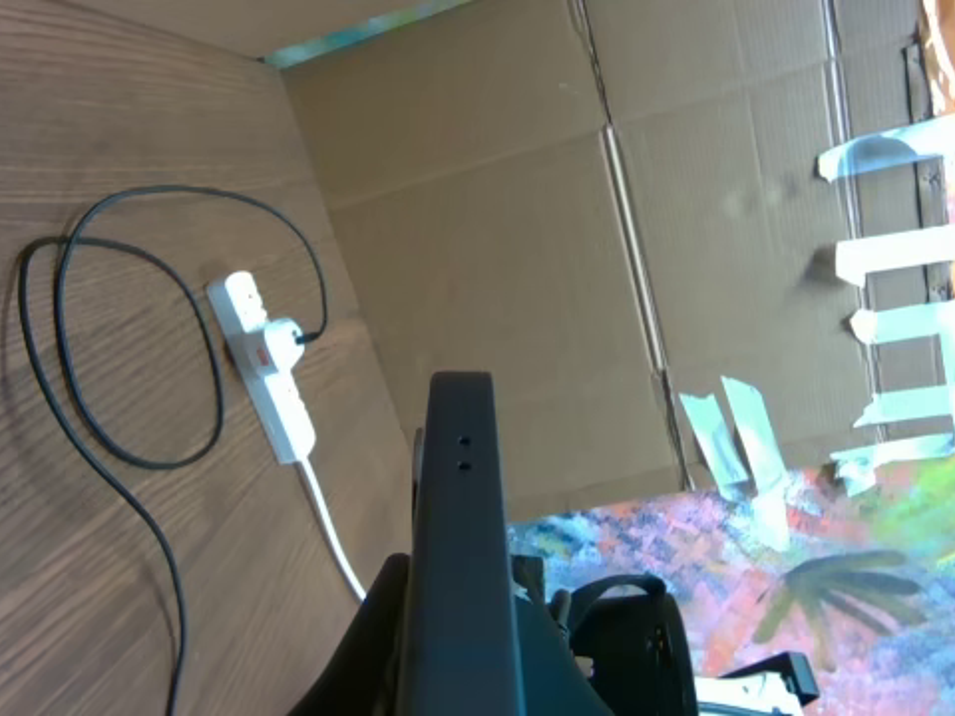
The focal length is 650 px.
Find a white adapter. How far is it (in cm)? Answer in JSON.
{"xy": [267, 351], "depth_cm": 63.5}
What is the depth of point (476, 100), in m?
0.913
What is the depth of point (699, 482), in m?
1.062
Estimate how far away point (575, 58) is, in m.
0.883
